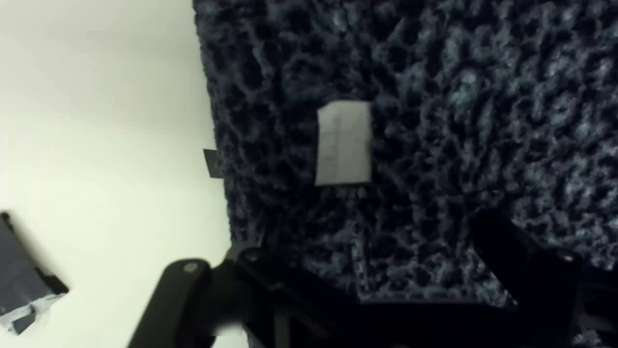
**Quick one: depth of the small pale tag at (344, 142) (cm)?**
13.9

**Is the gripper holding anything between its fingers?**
No, the gripper's fingers are apart and don't appear to be holding anything.

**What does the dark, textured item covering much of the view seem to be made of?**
It seems to be made of soft, fluffy fabric, like a plush towel or mat.

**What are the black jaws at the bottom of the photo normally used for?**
Gripping and picking up objects.

